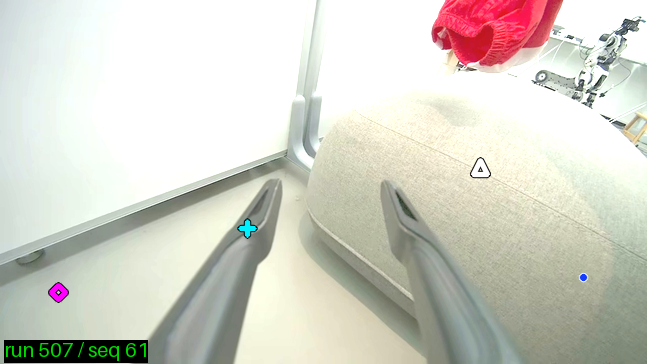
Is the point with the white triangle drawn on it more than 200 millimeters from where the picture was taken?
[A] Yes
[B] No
[A] Yes
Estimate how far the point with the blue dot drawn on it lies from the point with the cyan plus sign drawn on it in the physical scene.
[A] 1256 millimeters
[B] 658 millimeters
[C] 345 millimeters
[C] 345 millimeters
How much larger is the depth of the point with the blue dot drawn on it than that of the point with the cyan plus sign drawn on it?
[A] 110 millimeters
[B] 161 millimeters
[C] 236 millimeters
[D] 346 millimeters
[B] 161 millimeters
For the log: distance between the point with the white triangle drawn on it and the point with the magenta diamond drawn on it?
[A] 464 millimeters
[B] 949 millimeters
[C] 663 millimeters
[C] 663 millimeters
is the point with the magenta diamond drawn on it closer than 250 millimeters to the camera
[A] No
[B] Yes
[A] No
